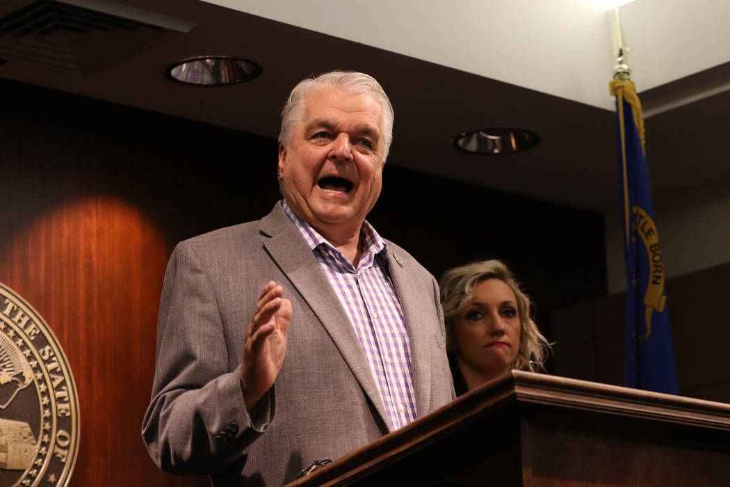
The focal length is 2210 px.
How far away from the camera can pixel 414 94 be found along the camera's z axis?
980 cm

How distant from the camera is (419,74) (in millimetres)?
9345

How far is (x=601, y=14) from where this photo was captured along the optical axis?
10.3 m

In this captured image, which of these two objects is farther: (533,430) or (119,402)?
(119,402)

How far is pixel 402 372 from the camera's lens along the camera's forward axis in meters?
4.27

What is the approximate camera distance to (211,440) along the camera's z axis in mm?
3611

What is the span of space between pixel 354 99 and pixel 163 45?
403 cm

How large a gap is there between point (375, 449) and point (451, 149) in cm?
819

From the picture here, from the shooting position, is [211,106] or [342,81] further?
[211,106]

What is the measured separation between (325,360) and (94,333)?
519 centimetres

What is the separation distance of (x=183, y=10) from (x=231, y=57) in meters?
0.89

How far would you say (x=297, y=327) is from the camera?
4.08 m

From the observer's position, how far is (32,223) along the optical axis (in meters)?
8.94

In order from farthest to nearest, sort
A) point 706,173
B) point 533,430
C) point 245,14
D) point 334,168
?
point 706,173, point 245,14, point 334,168, point 533,430

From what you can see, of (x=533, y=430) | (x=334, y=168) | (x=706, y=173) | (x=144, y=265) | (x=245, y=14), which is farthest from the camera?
(x=706, y=173)

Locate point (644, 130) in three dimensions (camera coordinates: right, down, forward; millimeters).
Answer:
(1295, -524, 10232)

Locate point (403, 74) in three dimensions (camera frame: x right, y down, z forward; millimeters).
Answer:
(163, -716, 9322)

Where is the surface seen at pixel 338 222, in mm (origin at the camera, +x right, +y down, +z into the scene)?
(-55, -42, 4531)

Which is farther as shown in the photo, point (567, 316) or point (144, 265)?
point (567, 316)

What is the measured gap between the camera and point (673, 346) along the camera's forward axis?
11.4 meters

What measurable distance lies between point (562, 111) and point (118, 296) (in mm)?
2347

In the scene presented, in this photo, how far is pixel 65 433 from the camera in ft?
28.1

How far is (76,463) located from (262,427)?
5279 mm
